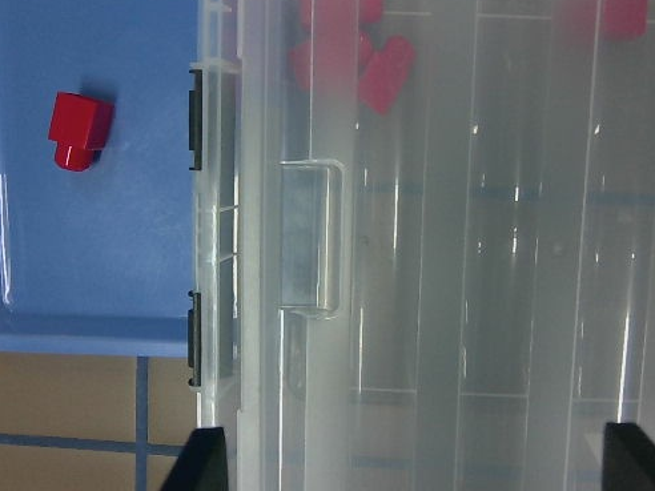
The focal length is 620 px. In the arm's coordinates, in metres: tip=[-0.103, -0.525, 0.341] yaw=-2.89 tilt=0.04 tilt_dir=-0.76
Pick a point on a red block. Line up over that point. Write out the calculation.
Red block: at (80, 127)
Going straight down, the gripper lands at: (390, 253)
Error right in the picture ≈ -0.233 m
Error up in the picture ≈ 0.105 m
Picture right, in the arm's axes = (cos(yaw), sin(yaw)) = (cos(-2.89), sin(-2.89)) = (-0.969, -0.249)
Picture up, in the arm's axes = (-sin(yaw), cos(yaw)) = (0.249, -0.969)
Move = error right * picture right + error up * picture up = -0.233 * (-0.969, -0.249) + 0.105 * (0.249, -0.969) = (0.252, -0.044) m
Goal = tip + move = (-0.103, -0.525) + (0.252, -0.044) = (0.149, -0.569) m
Distance to move = sqrt(0.252^2 + (-0.044)^2) = 0.256 m
Lined up to begin with (within 0.02 m)? 0.256 >= 0.02, so no
